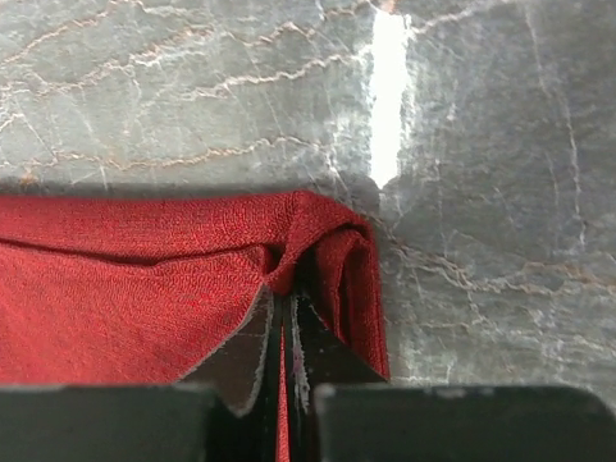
distance from point (x=378, y=28) to point (x=347, y=254) (m)? -> approx. 0.057 m
Length of the straight line joining point (x=128, y=155) and point (x=464, y=356) (m)? -> approx. 0.121 m
From where this photo was taken, how far away is point (x=464, y=356) (m)? -> approx. 0.135 m
Find which of point (x=176, y=330) and point (x=378, y=28) lies farther from the camera. -> point (x=176, y=330)
Would point (x=128, y=155) be more than 0.09 m from the camera in this shot? -> yes
Work out whether point (x=347, y=254) or point (x=546, y=5) is the more distant one. -> point (x=347, y=254)
Estimate the camera's range to point (x=332, y=10). (Unit: m) -> approx. 0.112 m
